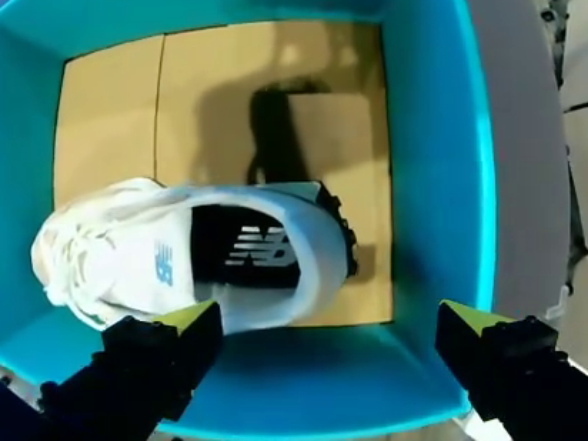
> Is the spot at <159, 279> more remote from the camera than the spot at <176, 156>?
no
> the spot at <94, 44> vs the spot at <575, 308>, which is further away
spot at <575, 308>
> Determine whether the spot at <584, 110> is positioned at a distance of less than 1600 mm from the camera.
yes
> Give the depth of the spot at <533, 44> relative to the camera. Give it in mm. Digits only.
231
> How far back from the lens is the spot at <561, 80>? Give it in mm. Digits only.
828
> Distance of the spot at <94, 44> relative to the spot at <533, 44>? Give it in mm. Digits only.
510
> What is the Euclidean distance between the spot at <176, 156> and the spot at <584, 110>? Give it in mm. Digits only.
1300
